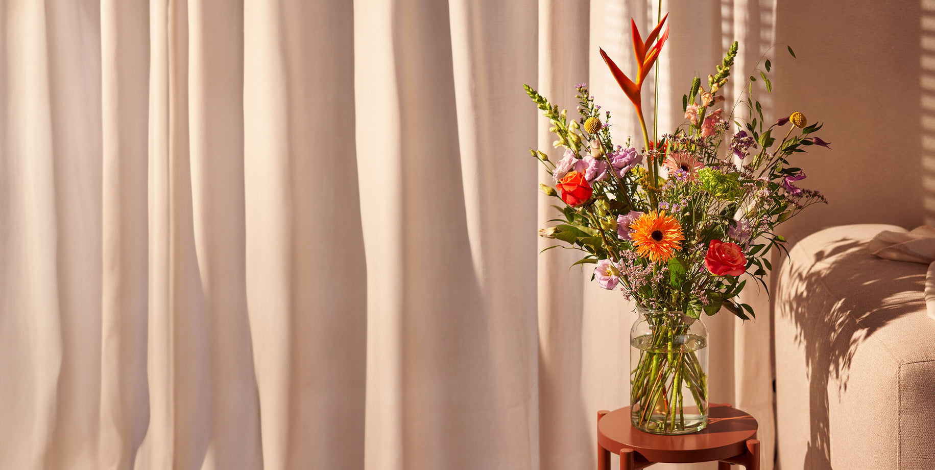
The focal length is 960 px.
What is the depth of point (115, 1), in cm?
259.5
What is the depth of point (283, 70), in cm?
251.1
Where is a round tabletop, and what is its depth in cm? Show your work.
Location: (680, 447)
Edges: (597, 437), (754, 436)
Apparent size = √((754 − 597)² + (437 − 436)²) = 157 px
Actual size ≈ 31.1 cm
Depth = focal length × actual size / apparent size = 960 × 31.1 / 157 = 190.2 cm
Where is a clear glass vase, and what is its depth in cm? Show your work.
Location: (669, 373)
Edges: (665, 311), (671, 433)
Apparent size = √((671 − 665)² + (433 − 311)²) = 122 px
Actual size ≈ 24.5 cm
Depth = focal length × actual size / apparent size = 960 × 24.5 / 122 = 192.8 cm
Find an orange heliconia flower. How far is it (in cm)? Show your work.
Location: (642, 60)
Edges: (625, 93), (667, 13)
Apparent size = √((667 − 625)² + (93 − 13)²) = 90 px
Actual size ≈ 18.1 cm
Depth = focal length × actual size / apparent size = 960 × 18.1 / 90 = 193.1 cm
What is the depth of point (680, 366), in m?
1.905
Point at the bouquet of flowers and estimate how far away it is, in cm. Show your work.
Location: (676, 217)
Edges: (665, 18), (665, 430)
Apparent size = 430 − 18 = 412 px
Actual size ≈ 81.3 cm
Depth = focal length × actual size / apparent size = 960 × 81.3 / 412 = 189.4 cm
